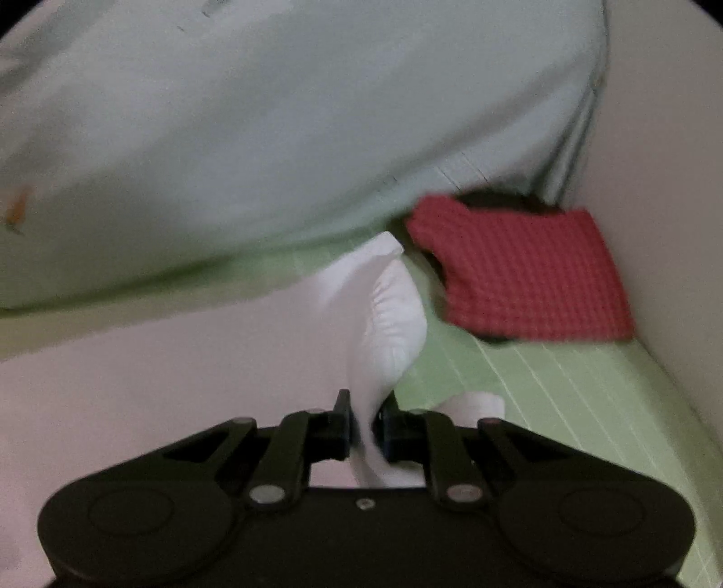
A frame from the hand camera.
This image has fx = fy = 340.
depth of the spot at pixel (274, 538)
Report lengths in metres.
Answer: 0.044 m
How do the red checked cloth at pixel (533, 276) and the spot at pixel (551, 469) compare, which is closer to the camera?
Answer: the spot at pixel (551, 469)
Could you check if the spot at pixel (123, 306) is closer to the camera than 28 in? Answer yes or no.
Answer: yes
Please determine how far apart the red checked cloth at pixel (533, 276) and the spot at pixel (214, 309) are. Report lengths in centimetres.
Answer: 34.3 cm
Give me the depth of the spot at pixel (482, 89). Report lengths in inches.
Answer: 11.6 in
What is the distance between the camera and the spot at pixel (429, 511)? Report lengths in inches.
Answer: 2.0 in
